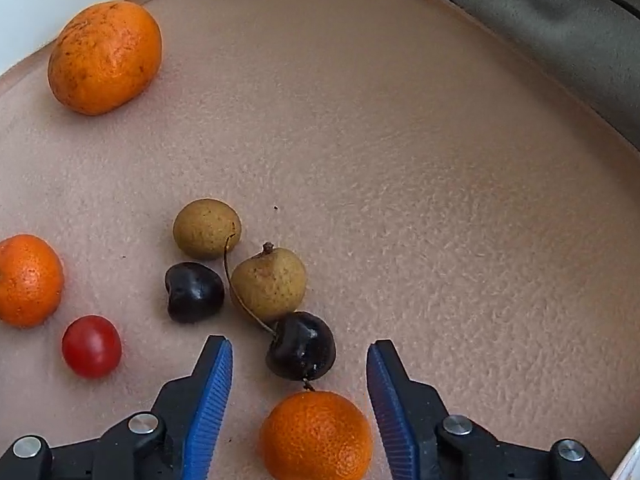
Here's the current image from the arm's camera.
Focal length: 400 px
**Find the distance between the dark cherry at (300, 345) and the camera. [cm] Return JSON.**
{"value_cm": 13.3}

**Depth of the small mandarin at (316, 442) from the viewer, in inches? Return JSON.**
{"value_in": 4.2}

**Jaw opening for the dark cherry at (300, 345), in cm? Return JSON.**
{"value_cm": 2.3}

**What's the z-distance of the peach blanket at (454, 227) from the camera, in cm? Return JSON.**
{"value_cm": 16.5}

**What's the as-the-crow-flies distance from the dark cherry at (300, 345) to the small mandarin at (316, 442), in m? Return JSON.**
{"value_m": 0.036}

